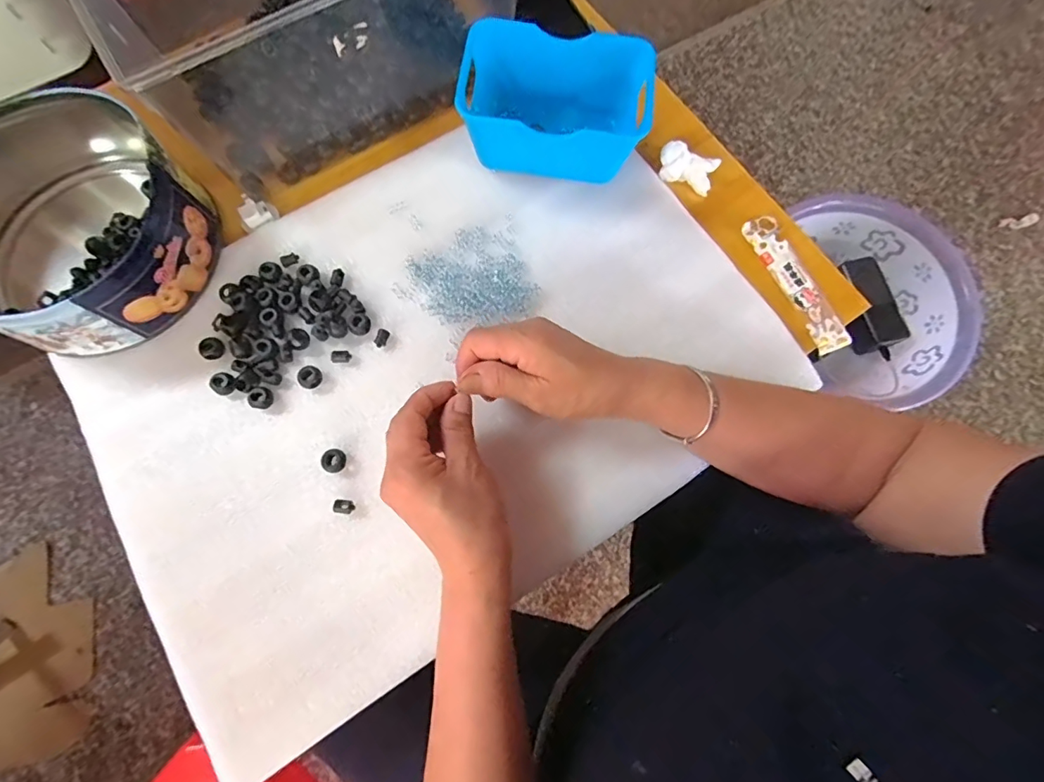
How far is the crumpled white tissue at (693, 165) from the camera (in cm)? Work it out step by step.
Edge pixels: (661, 148), (715, 171)
Actual size ≈ 5.3 cm
Apparent size = √((715 − 661)² + (171 − 148)²) = 59 px
Focal length ≈ 480 px
Depth = focal length × actual size ÷ apparent size = 480 × 5.3 ÷ 59 = 43.1 cm
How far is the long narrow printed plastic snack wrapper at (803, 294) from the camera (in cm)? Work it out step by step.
Edge pixels: (755, 219), (837, 350)
Actual size ≈ 13.4 cm
Apparent size = √((837 − 755)² + (350 − 219)²) = 155 px
Depth = focal length × actual size ÷ apparent size = 480 × 13.4 ÷ 155 = 41.5 cm
